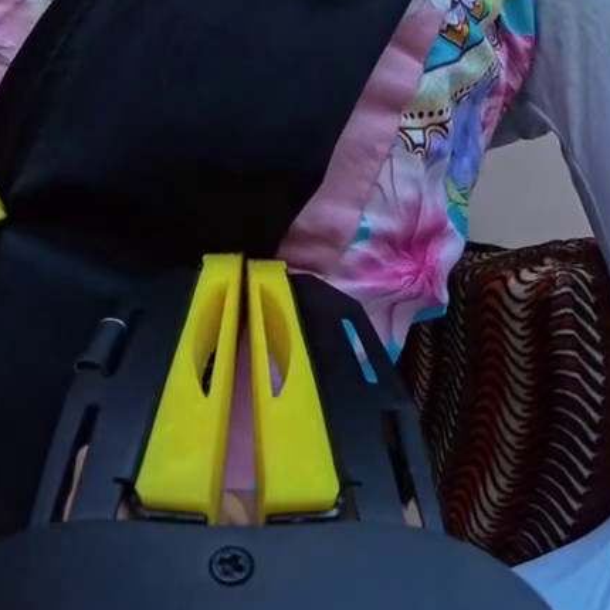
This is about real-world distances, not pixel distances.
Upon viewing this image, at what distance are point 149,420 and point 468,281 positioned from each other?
352mm

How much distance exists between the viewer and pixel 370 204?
0.172 m

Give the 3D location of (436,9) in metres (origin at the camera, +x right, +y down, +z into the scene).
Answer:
(0.072, -0.145, 0.163)

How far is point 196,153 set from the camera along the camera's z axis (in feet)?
0.437

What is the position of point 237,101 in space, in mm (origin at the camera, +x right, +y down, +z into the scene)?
(-23, -74, 132)

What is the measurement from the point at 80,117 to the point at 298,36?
0.305 ft

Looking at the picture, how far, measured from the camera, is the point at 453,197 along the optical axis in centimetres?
23.8

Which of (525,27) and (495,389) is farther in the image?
(495,389)

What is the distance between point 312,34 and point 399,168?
71 mm

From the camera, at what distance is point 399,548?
0.178ft

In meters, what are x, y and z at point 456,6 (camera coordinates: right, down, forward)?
(0.088, -0.156, 0.172)

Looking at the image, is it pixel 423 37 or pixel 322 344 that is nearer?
pixel 322 344

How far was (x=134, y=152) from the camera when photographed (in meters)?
0.130

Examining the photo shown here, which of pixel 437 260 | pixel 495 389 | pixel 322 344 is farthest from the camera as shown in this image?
pixel 495 389

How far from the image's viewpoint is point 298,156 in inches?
5.74

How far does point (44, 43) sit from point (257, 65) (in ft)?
0.312

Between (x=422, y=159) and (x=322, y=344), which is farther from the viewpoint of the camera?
(x=422, y=159)

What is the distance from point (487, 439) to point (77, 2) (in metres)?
0.417

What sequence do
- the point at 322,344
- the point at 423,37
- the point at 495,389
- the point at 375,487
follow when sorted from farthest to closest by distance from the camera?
the point at 495,389 > the point at 423,37 > the point at 322,344 > the point at 375,487

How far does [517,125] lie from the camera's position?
0.313m

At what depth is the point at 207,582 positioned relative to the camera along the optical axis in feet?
0.156

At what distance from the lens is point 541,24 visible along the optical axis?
234 millimetres

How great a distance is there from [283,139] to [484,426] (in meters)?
0.315
